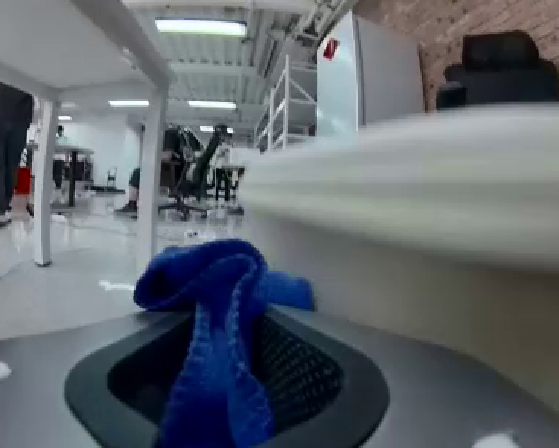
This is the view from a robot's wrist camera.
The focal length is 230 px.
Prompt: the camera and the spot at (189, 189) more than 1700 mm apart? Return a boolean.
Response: true

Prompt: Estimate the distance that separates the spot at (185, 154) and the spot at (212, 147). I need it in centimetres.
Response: ~30 cm

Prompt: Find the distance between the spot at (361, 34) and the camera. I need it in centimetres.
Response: ~108 cm

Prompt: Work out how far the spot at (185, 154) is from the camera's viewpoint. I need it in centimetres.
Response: ~214 cm

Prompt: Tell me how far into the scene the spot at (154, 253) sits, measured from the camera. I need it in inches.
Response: ~27 in

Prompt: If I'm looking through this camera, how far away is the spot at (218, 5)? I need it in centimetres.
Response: ~197 cm

